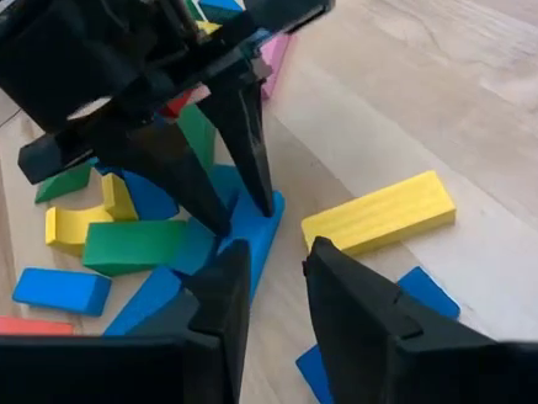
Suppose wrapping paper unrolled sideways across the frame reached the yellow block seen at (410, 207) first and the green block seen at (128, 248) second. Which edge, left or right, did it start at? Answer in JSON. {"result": "right"}
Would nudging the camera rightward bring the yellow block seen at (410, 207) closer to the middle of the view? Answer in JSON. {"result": "yes"}
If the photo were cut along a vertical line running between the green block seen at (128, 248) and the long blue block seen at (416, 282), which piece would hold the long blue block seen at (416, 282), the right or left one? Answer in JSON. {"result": "right"}
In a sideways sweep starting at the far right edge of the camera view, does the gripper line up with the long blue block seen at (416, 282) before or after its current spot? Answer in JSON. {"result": "before"}
